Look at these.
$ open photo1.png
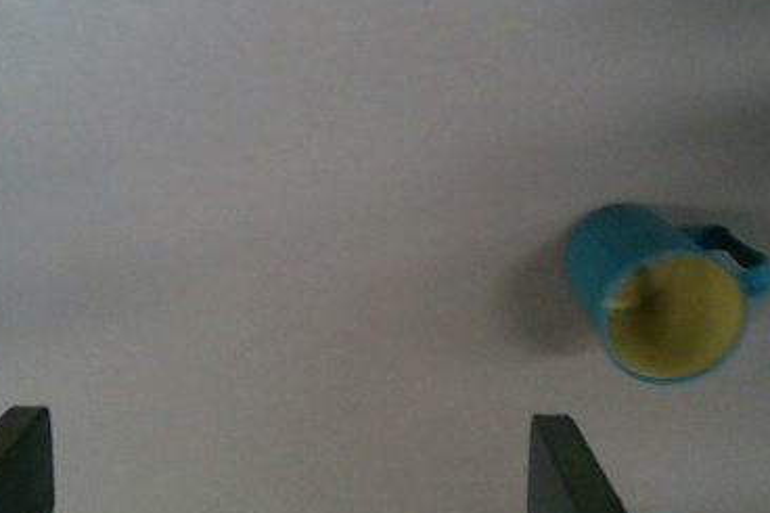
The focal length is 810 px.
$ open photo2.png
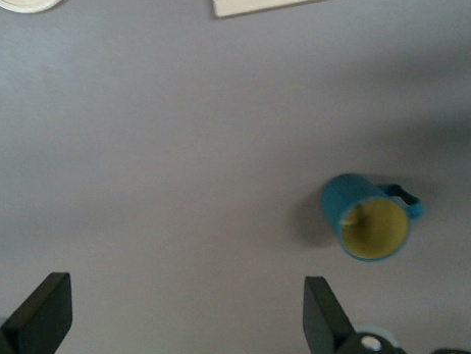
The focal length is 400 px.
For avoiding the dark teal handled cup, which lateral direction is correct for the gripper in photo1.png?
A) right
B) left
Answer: B)
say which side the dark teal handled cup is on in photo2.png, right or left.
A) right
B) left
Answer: A)
